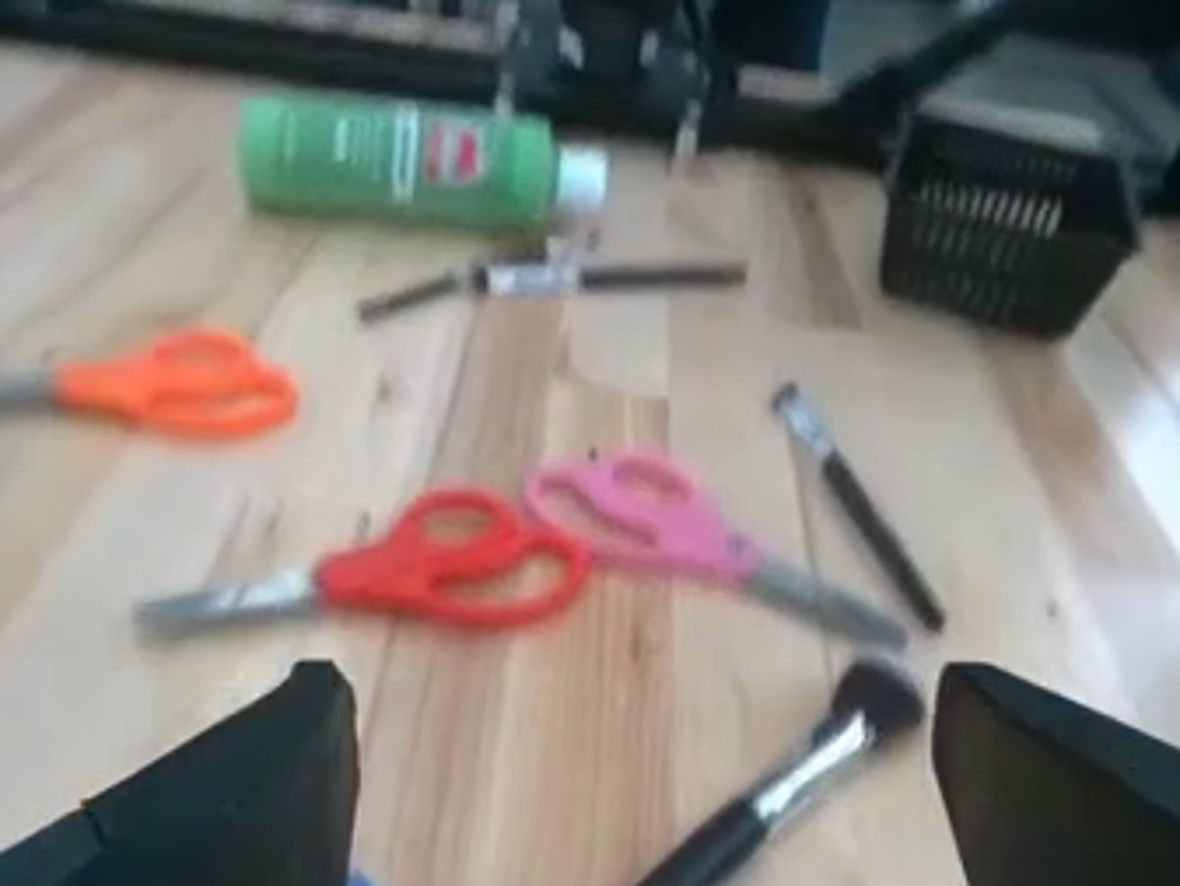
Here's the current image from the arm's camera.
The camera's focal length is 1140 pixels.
Is the 39mm opening of the gripper wide enough for the green bottle at pixel (341, 155)? True or false?
false
If the white cap at pixel (582, 166) were picked up and set down at the green bottle at pixel (341, 155), which way would it have moved across the image: left or right?
left
